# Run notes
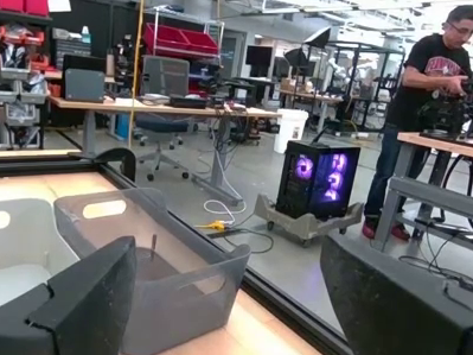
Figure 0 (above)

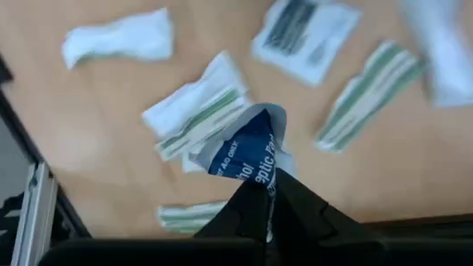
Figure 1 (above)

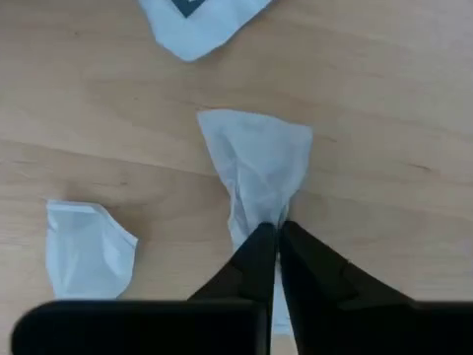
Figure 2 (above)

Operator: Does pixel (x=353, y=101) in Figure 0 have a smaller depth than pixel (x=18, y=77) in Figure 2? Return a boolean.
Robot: False
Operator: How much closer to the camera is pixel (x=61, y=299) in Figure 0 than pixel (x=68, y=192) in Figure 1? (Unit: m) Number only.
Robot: 0.23
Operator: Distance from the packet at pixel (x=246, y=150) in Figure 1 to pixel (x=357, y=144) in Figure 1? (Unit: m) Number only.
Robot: 0.15
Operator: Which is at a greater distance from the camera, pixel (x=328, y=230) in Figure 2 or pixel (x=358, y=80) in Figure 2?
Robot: pixel (x=328, y=230) in Figure 2
